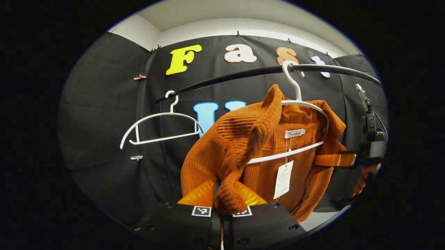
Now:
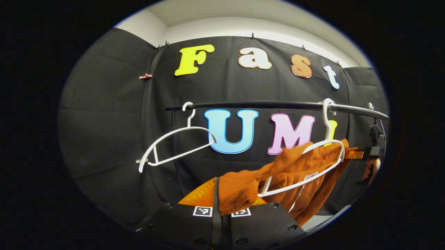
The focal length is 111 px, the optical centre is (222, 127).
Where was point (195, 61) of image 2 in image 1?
[184, 60]
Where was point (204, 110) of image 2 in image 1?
[193, 103]
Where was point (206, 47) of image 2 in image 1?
[194, 47]
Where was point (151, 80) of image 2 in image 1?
[145, 81]
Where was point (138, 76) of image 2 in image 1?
[133, 77]
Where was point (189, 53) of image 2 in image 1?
[179, 54]
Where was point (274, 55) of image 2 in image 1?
[259, 49]
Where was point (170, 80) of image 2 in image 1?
[162, 80]
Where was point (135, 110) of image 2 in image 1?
[130, 109]
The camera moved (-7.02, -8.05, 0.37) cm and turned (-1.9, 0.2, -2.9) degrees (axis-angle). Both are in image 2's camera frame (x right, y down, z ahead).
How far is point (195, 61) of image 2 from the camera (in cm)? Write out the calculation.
In image 1: (184, 60)
Lens distortion: too large to triangulate
Estimated depth ~ 68.8 cm
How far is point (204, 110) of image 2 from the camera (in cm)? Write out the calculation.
In image 1: (193, 103)
Lens distortion: too large to triangulate
Estimated depth ~ 68.4 cm
